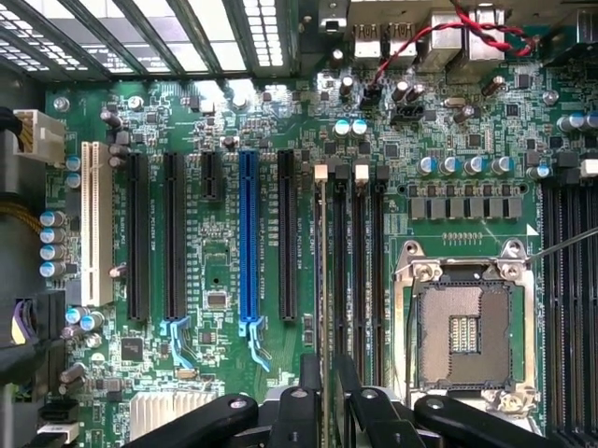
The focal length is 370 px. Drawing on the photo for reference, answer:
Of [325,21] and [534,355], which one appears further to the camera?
[534,355]

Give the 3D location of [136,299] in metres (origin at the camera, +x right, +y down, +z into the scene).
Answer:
(-0.087, 0.038, 0.196)

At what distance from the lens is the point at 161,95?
205 mm

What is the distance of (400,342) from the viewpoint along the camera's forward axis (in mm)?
200

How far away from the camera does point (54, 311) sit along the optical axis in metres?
0.194

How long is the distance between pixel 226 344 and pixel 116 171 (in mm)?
114

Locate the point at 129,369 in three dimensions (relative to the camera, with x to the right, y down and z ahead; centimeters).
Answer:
(-9.4, 7.8, 20.3)

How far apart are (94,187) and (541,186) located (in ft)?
0.782

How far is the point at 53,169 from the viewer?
0.671ft

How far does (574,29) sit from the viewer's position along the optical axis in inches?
7.01

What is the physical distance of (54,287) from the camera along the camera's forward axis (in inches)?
8.00

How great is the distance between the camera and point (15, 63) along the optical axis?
18.3cm

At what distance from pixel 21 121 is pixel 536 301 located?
275 millimetres

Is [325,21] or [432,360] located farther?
[432,360]

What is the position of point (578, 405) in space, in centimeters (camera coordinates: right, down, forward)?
(15.1, 9.6, 19.7)

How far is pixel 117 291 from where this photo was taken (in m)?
0.203

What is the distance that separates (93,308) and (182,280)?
53mm

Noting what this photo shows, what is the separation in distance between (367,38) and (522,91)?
9.2 cm

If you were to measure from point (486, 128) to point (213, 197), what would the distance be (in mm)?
154

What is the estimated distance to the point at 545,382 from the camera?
0.199 meters
